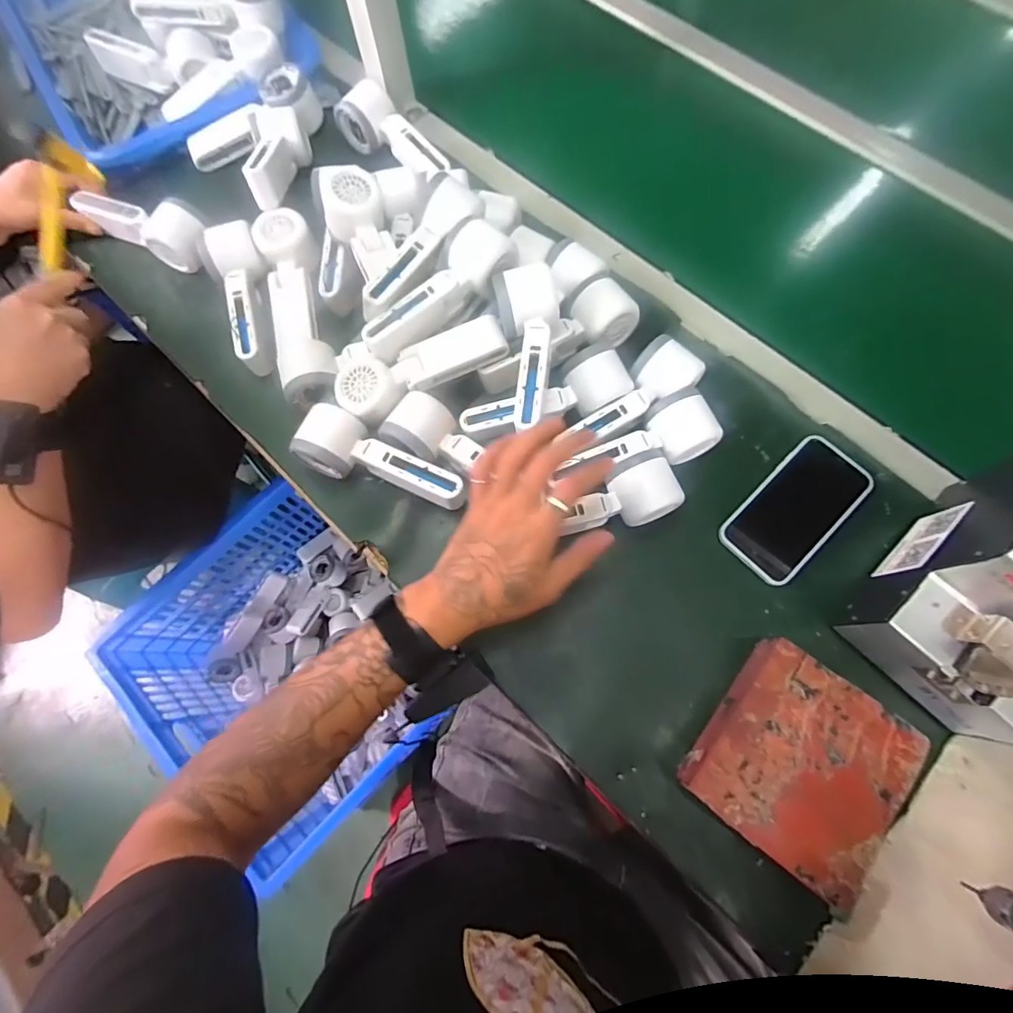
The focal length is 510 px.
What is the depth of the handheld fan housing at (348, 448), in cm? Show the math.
Opposite edges: (303, 420), (458, 510)
Physical span ≈ 17.2 cm
Span in the image = √((458 - 303)² + (510 - 420)²) = 179 px
Depth = focal length × physical span / span in the image = 510 × 17.2 / 179 = 49.0 cm
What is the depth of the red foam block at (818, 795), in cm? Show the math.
Opposite edges: (716, 709), (891, 828)
Physical span ≈ 17.1 cm
Span in the image = √((891 - 716)² + (828 - 709)²) = 212 px
Depth = focal length × physical span / span in the image = 510 × 17.1 / 212 = 41.1 cm
